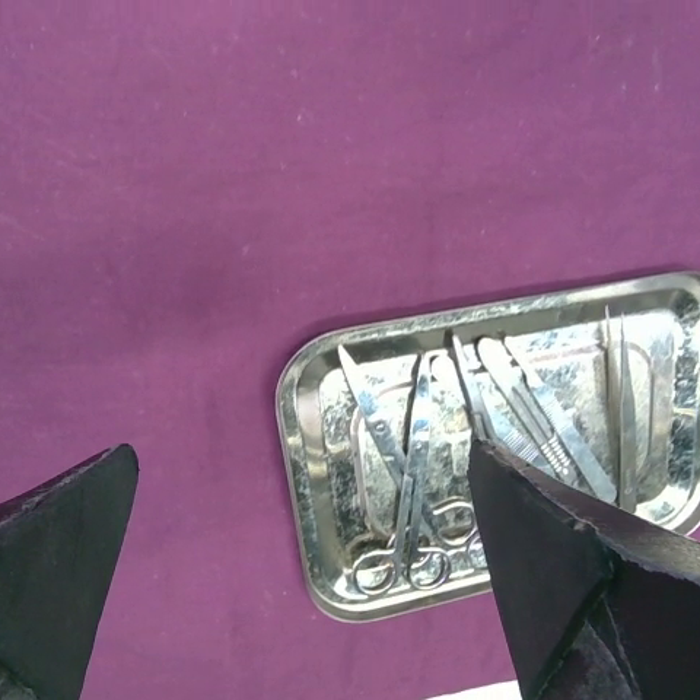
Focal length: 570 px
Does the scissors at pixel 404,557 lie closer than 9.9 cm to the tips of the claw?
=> Nope
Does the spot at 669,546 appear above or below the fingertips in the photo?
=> Below
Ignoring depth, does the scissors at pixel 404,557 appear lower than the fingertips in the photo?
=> Yep
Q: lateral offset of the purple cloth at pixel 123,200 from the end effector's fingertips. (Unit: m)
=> 0.080 m left
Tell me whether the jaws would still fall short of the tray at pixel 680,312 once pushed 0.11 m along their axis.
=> Yep
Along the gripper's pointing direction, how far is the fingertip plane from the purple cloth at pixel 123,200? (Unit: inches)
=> Around 5.0 in
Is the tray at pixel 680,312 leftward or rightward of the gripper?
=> Right
